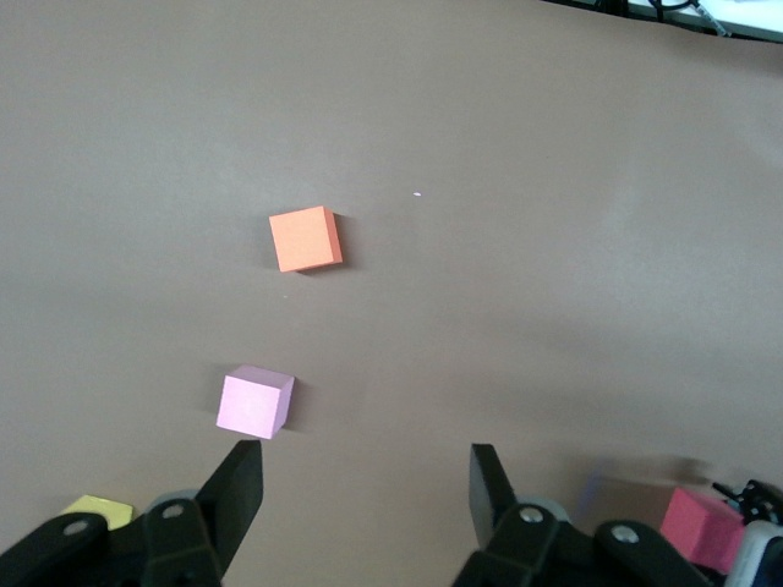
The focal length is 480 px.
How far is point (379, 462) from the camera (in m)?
0.58
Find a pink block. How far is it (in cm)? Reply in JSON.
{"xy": [257, 394], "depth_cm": 52.2}
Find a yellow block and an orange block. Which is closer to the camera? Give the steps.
Yellow block: pixel (118, 514), depth ≈ 58.5 cm
Orange block: pixel (302, 232), depth ≈ 50.2 cm
Comparison: 50.2 < 58.5
Closer: orange block
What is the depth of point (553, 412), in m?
0.57
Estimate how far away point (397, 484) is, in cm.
58.6
